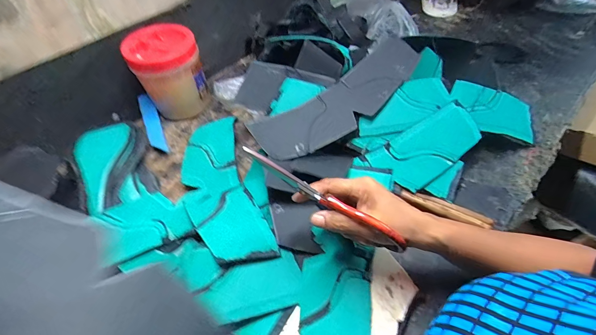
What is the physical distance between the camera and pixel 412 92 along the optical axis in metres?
0.49

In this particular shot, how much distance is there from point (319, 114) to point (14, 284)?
0.41m

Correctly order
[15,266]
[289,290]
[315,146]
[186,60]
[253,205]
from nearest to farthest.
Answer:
1. [15,266]
2. [289,290]
3. [253,205]
4. [315,146]
5. [186,60]

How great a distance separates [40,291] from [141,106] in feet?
1.67

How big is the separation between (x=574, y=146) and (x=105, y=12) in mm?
991

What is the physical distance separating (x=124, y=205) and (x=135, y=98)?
0.876ft

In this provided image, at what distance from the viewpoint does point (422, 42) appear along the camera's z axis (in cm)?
56.5

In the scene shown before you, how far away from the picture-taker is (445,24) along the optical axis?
0.76 meters

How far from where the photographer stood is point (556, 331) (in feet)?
0.61

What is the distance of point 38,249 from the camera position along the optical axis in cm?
17.4

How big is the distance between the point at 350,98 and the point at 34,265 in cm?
43.6

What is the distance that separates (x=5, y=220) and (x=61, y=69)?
1.527 ft

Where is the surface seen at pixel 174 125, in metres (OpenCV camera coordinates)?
(-0.246, -0.083, 0.601)

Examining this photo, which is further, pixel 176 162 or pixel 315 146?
pixel 176 162

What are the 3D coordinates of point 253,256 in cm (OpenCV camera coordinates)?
(-5.1, 10.4, 35.4)

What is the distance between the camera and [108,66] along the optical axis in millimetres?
564

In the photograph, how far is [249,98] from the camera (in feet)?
1.65

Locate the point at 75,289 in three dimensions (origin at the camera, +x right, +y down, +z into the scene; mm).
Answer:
(-125, 68, 171)

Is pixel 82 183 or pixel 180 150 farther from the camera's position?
pixel 180 150

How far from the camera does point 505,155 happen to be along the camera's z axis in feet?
1.65

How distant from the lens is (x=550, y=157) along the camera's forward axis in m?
0.50

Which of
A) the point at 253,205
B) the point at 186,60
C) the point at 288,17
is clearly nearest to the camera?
the point at 253,205

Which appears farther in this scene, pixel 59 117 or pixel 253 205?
pixel 59 117
